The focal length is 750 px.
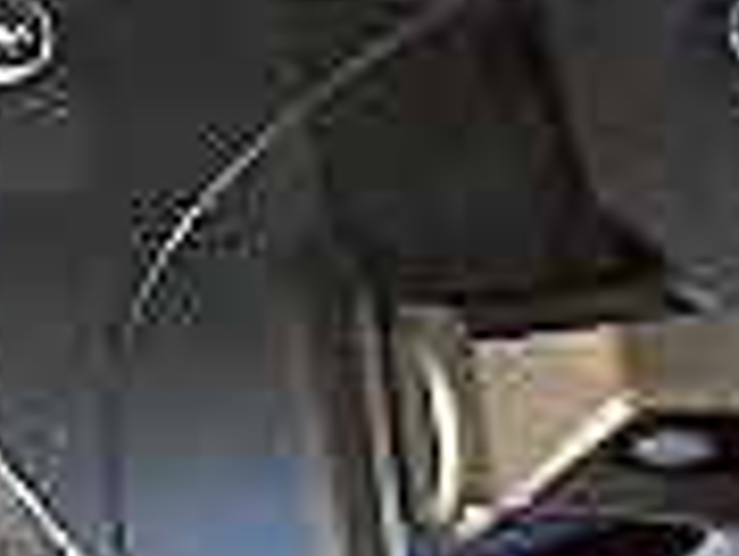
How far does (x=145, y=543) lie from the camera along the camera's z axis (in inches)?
14.16

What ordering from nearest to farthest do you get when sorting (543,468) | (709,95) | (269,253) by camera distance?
(543,468) < (269,253) < (709,95)

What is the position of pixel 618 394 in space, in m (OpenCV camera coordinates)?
(0.089, 0.042, 0.276)

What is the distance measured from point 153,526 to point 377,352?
0.147m

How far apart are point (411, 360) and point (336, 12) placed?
299mm

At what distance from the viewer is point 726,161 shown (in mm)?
582

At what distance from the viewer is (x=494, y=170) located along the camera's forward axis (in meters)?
0.544

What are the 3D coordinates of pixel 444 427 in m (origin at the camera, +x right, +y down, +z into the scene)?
(0.034, 0.069, 0.345)

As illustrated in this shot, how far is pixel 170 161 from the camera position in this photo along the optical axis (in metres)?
0.426

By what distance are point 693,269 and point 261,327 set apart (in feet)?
1.020

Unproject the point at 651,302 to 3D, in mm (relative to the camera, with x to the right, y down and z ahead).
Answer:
(149, 14, 415)

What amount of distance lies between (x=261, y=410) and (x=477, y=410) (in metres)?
0.128

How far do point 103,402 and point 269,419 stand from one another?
0.293 feet

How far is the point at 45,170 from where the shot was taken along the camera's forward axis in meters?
0.398

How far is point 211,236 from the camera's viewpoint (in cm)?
42.1

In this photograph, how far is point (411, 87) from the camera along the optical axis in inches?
21.61

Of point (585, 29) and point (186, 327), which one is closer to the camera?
point (186, 327)

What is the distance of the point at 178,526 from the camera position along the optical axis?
1.206ft

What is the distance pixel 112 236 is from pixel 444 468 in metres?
0.216

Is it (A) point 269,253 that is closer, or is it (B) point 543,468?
(B) point 543,468

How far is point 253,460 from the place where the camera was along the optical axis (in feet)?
1.281

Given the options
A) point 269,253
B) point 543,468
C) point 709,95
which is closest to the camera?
point 543,468
